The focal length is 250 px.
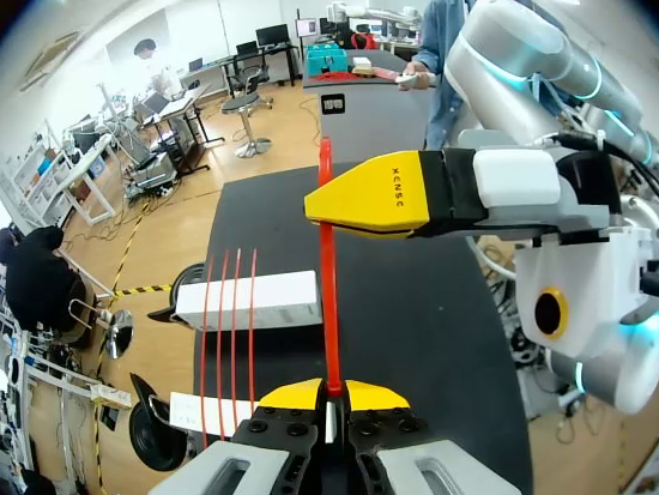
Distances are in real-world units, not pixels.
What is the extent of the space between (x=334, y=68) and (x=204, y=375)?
1.861m

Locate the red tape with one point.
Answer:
(330,288)

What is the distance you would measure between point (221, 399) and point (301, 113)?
3236mm

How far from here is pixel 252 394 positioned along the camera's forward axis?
1.053ft

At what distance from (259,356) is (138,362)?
1.416 m

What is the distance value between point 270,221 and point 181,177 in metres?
2.260

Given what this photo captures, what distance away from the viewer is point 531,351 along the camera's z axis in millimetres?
868

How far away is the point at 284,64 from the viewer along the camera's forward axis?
3.493m

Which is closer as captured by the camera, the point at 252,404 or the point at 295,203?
the point at 252,404

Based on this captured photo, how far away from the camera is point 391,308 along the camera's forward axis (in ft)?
1.658

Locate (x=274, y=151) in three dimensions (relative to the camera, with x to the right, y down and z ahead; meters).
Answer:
(-0.542, -0.962, 2.368)

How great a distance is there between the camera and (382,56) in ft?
6.439

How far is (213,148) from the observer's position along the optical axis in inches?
102.50

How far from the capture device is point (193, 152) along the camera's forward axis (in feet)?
8.200

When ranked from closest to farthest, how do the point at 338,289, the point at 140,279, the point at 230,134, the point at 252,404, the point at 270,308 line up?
1. the point at 252,404
2. the point at 270,308
3. the point at 338,289
4. the point at 140,279
5. the point at 230,134

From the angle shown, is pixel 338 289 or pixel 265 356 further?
pixel 338 289

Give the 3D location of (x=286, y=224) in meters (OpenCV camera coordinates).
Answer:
(-0.112, -0.061, 0.664)

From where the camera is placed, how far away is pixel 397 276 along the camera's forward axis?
1.807ft
